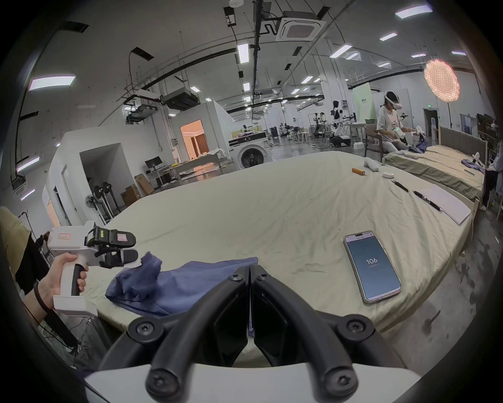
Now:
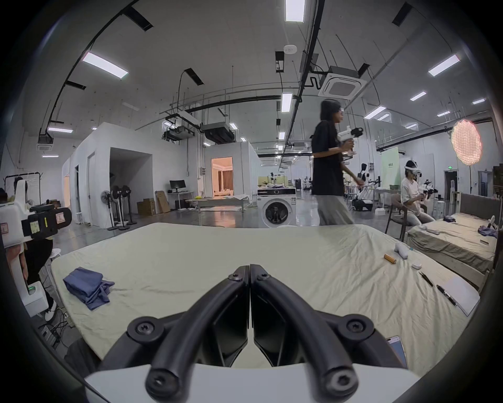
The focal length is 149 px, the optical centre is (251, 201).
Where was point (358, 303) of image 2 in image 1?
[322, 205]
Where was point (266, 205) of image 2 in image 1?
[240, 153]
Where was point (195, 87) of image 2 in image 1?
[146, 63]
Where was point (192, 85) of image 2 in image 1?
[143, 62]
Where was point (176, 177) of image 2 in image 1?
[150, 156]
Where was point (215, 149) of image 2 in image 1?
[181, 117]
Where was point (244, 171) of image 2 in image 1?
[215, 130]
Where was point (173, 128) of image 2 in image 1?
[134, 110]
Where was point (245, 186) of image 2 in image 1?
[220, 144]
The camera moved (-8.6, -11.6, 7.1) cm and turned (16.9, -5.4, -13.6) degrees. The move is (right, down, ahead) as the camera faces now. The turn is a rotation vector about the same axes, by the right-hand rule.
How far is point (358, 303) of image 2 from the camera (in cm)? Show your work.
Same point in image 1: (322, 205)
Lens distortion: too large to triangulate
Depth by eye ≈ 29.1 cm
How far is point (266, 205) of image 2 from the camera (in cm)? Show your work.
Same point in image 1: (240, 153)
Lens distortion: small
With the camera's turn undone = (240, 153) rotated by (-16.9, 5.4, 13.6) degrees = (260, 199)
Parallax in x = 260 − 266 = -6 px, too small to triangulate
Depth by eye ≈ 223.4 cm
